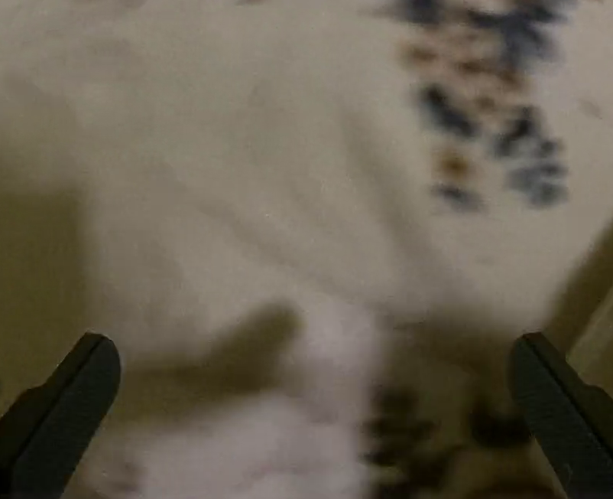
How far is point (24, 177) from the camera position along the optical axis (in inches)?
7.18

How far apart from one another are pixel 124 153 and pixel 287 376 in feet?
0.368

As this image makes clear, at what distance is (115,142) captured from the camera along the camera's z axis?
0.585ft

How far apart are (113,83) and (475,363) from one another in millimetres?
196

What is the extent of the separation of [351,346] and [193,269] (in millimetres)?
70

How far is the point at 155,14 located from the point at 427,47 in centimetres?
12.1

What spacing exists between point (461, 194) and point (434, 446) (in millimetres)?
113

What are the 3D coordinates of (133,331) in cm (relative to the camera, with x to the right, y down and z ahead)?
(-7.2, 3.5, 18.4)

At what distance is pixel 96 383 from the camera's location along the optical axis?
0.326ft

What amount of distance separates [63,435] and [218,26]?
16.2 centimetres

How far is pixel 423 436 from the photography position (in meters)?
0.195

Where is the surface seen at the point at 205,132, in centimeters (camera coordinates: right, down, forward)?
(-4.0, -4.6, 17.8)

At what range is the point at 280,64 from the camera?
0.179 m

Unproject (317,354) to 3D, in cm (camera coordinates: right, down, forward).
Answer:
(0.4, 4.3, 18.7)

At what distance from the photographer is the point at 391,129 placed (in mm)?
183

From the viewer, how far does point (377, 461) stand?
191 mm

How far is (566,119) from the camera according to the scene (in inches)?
7.88

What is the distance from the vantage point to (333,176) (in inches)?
7.12
